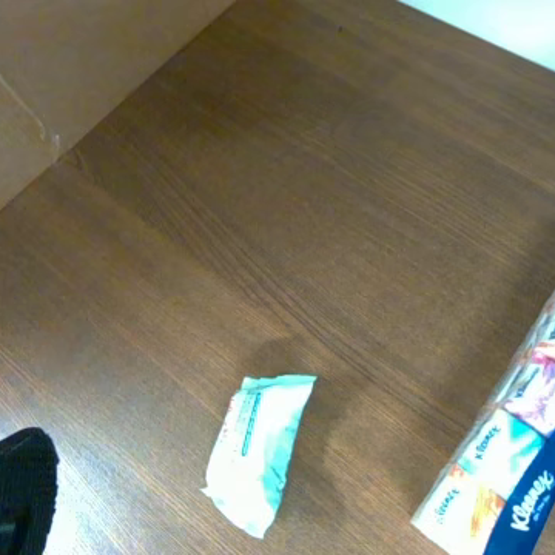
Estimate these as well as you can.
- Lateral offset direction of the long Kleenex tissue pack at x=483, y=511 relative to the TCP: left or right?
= right
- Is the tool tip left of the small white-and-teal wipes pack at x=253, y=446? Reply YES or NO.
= NO.
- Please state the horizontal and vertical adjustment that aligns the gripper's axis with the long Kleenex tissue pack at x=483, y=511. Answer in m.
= 0.103 right, 0.226 down
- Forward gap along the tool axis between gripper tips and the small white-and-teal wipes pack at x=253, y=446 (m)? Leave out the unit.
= 0.221
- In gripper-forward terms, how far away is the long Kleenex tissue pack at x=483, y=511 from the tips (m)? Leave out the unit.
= 0.170
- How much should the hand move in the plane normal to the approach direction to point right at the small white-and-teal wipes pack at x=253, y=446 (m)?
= 0.064 left, 0.215 down
